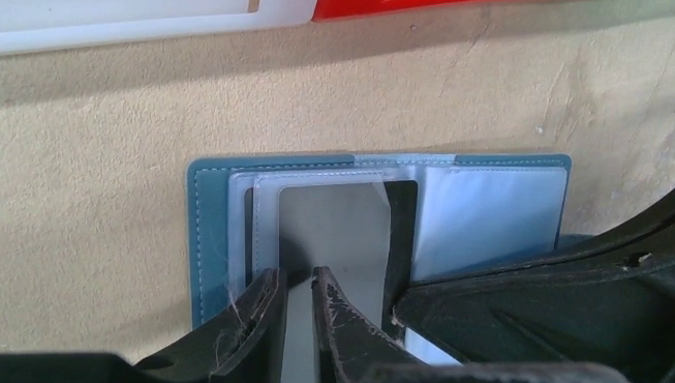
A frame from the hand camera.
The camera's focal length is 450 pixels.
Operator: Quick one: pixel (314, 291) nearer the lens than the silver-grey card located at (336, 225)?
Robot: Yes.
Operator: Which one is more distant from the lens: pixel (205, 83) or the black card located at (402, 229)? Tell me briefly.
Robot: The black card located at (402, 229).
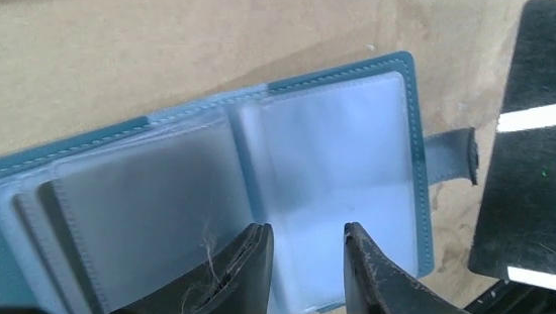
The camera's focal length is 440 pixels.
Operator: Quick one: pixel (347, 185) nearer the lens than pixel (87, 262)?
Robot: No.
